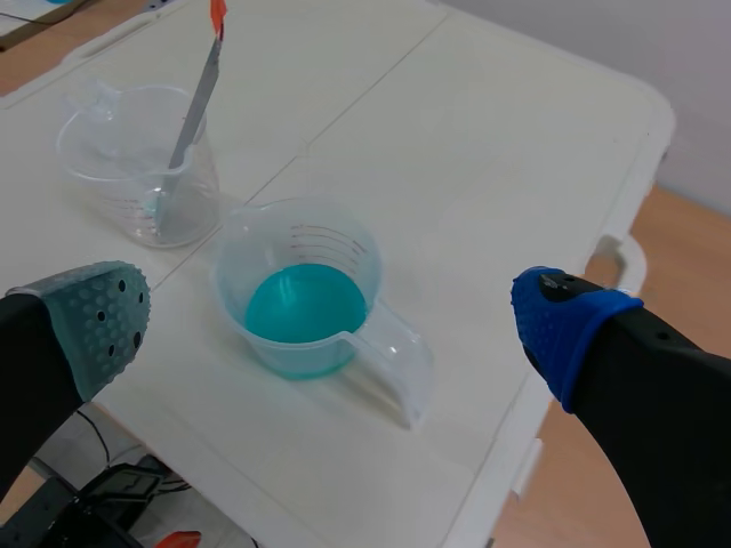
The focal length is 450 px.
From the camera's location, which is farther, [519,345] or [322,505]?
[519,345]

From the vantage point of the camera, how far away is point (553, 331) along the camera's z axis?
97mm

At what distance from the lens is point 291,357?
24.9 centimetres

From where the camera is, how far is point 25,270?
1.096ft

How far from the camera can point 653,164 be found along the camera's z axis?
43.7 cm

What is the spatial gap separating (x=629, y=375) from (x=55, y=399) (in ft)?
0.34

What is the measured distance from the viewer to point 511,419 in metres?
0.30

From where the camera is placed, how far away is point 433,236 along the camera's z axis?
14.77 inches

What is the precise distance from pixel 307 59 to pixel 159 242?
0.27 meters

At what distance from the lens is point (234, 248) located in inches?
10.61

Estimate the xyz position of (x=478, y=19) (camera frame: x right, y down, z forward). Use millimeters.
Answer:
(128, -304, 534)

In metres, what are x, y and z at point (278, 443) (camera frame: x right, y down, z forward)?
(-0.060, 0.111, 0.286)

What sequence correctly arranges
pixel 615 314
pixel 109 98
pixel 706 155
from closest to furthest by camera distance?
1. pixel 615 314
2. pixel 109 98
3. pixel 706 155

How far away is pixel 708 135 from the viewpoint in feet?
2.00

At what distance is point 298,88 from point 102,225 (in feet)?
0.75

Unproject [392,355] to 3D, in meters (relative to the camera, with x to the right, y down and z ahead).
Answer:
(0.011, 0.046, 0.242)

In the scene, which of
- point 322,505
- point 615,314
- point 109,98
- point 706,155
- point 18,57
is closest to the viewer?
point 615,314

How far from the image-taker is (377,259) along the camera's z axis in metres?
0.26

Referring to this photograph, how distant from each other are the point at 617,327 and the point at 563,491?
1.531ft

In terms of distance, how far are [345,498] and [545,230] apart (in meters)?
0.27

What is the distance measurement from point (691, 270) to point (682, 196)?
0.14 metres

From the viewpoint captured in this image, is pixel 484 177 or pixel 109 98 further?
pixel 484 177

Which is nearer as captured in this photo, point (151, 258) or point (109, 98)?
point (109, 98)
